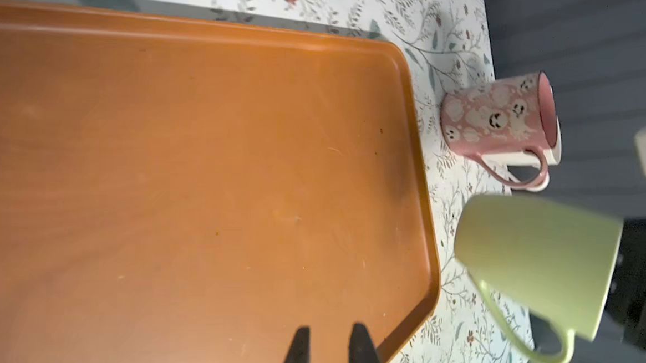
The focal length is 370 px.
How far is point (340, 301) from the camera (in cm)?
29.8
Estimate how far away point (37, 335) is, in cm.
15.8
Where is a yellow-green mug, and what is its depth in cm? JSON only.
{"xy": [535, 248], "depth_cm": 26.6}
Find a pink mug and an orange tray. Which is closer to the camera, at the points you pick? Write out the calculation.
Pink mug: pixel (498, 118), depth ≈ 43.4 cm
Orange tray: pixel (158, 185), depth ≈ 20.2 cm
Compare the depths: 20.2 < 43.4
Answer: orange tray
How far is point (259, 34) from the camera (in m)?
0.261
